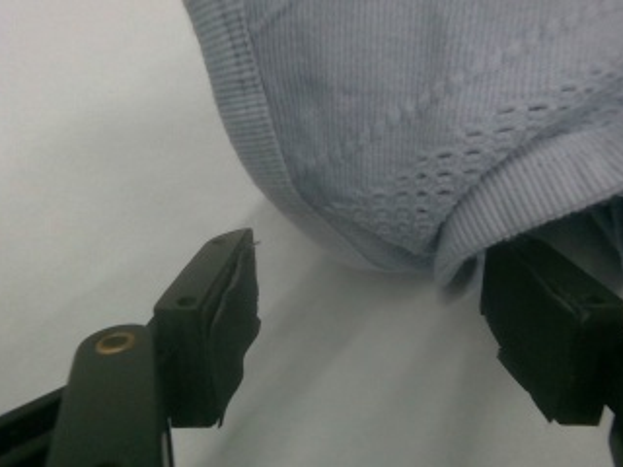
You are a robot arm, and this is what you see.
From where the picture was taken, the surface at (205, 253) is about 8.8cm away.
Seen from the camera, the surface at (522, 20) lies at a depth of 8.0cm.
The distance from the camera to the surface at (366, 440) comes out to 12.4cm.
The surface at (4, 292) has a depth from the camera of 13.3cm.
The surface at (522, 20) and the surface at (4, 292) are 15.7cm apart.
The additional distance from the camera to the surface at (366, 259), beyond the surface at (477, 28), is 4.1cm.
